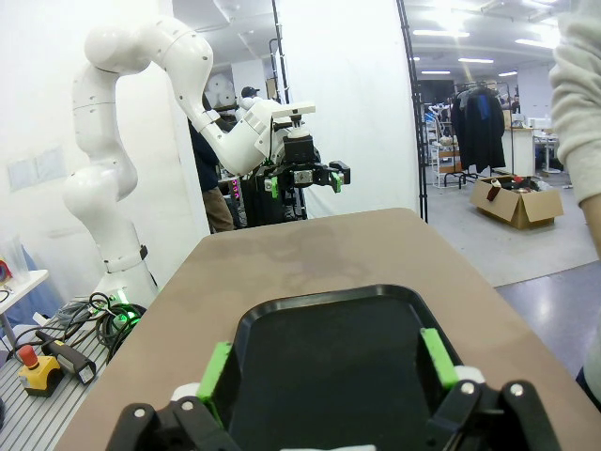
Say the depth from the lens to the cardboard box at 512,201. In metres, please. 2.853 metres
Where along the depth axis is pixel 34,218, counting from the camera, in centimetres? 182.4 centimetres
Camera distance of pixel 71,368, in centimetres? 55.3 centimetres
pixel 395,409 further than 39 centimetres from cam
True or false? False
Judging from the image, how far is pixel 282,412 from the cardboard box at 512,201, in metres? 3.351 metres
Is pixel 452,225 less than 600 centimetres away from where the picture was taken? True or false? True
